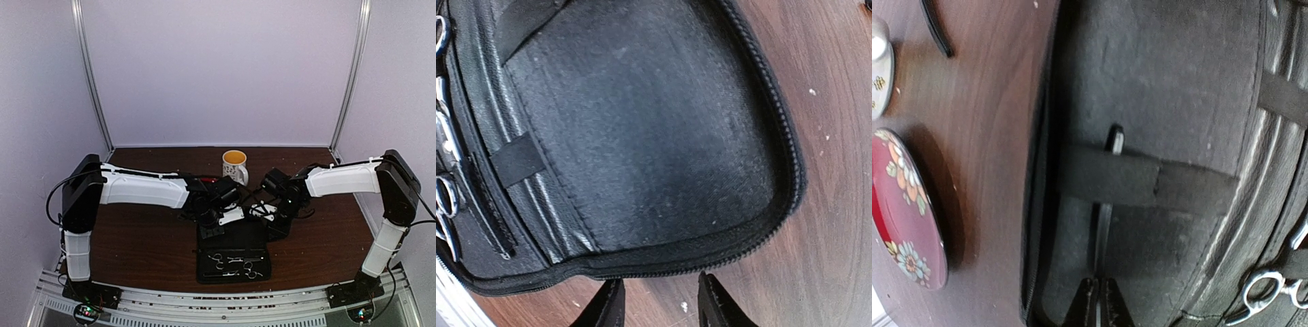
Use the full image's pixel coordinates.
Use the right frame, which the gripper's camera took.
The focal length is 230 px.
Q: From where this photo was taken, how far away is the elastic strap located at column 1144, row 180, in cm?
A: 9.4
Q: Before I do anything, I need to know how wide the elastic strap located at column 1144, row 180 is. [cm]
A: 2.1
